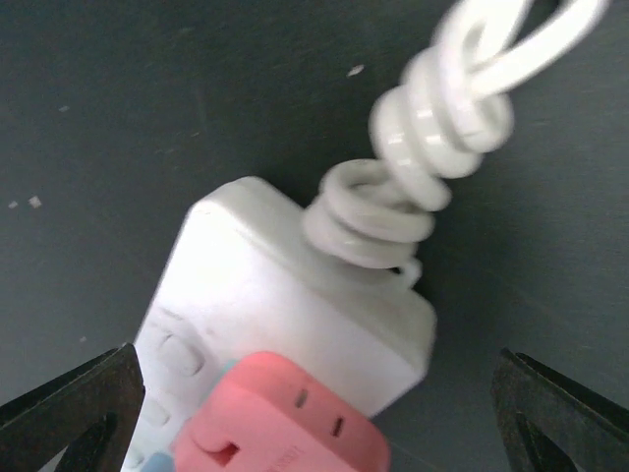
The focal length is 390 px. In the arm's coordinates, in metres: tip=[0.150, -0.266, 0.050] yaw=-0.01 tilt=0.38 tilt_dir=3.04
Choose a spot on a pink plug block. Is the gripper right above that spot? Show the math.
Pink plug block: at (269, 418)
Spot straight below the gripper: (332, 347)
Error right in the picture ≈ -0.012 m
Error up in the picture ≈ -0.016 m
Picture right, in the arm's axes = (cos(yaw), sin(yaw)) = (cos(-0.01), sin(-0.01)) = (1.000, -0.010)
Picture up, in the arm's axes = (-sin(yaw), cos(yaw)) = (0.010, 1.000)
Move = error right * picture right + error up * picture up = -0.012 * (1.000, -0.010) + (-0.016) * (0.010, 1.000) = (-0.012, -0.016) m
New position = tip + move = (0.150, -0.266) + (-0.012, -0.016) = (0.138, -0.282) m
Length of the move = sqrt((-0.012)^2 + (-0.016)^2) = 0.02000 m
Lined up (within 0.02 m)? 0.02000 >= 0.02, so no
